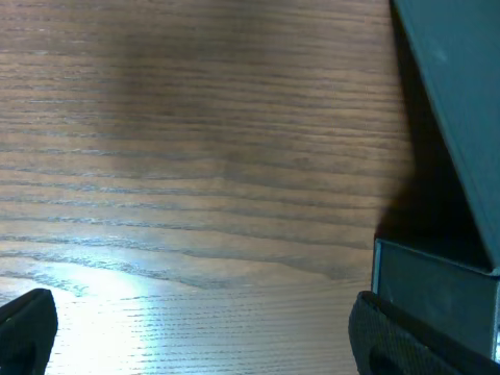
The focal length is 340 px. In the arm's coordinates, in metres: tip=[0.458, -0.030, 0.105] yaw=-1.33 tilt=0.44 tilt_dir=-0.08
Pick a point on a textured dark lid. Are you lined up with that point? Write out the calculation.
Textured dark lid: at (467, 35)
Spot straight below the gripper: (171, 235)
Offset right in the image ≈ 0.178 m
Offset up in the image ≈ 0.123 m
Image right, in the arm's axes = (cos(yaw), sin(yaw)) = (cos(-1.33), sin(-1.33)) = (0.238, -0.971)
Image up, in the arm's axes = (-sin(yaw), cos(yaw)) = (0.971, 0.238)
Move = offset right × image right + offset up × image up = 0.178 × (0.238, -0.971) + 0.123 × (0.971, 0.238) = (0.162, -0.144) m
New position = tip + move = (0.458, -0.030) + (0.162, -0.144) = (0.620, -0.174) m
Distance to move = √(0.162² + (-0.144)²) = 0.217 m
Lined up (within 0.02 m)? 0.217 ≥ 0.02, so no
